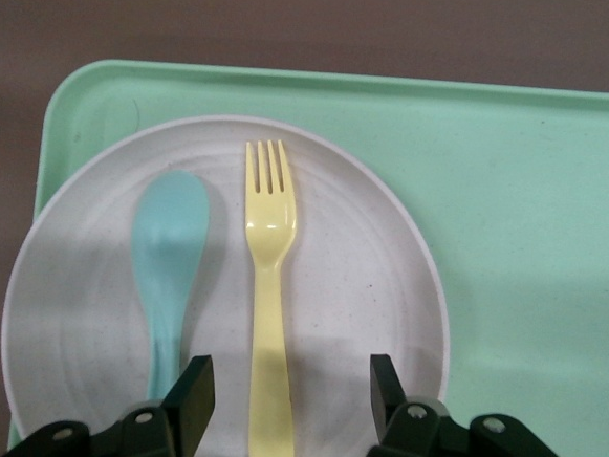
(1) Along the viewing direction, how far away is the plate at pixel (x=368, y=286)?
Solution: 193 mm.
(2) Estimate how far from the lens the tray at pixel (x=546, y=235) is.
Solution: 189 mm.
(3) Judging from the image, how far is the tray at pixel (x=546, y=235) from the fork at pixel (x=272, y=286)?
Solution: 133 mm.
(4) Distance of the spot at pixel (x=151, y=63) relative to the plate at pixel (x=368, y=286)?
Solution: 151 mm.
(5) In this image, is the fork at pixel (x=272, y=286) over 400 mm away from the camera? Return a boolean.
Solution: False
